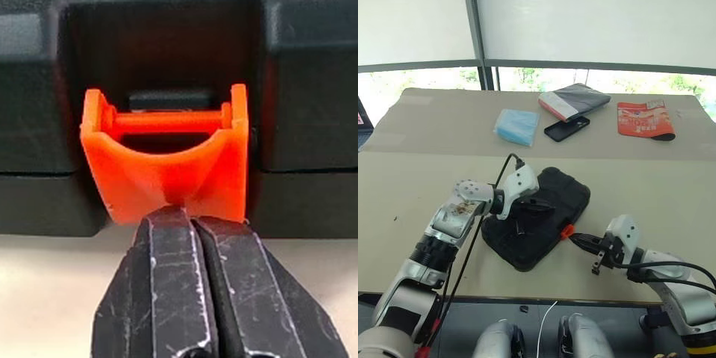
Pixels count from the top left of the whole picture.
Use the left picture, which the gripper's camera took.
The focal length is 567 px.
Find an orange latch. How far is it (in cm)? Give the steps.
Position in the image: (166, 159)
Edge pixels: (86, 155), (247, 153)
Size in the image = sqrt((247 - 86)^2 + (155 - 153)^2) = 161 px
True size: about 2.7 cm
Depth = focal length * true size / size in the image = 567 * 2.7 / 161 = 9.5 cm
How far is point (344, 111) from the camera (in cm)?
9.3
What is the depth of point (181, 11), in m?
0.091
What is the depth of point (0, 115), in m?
0.099
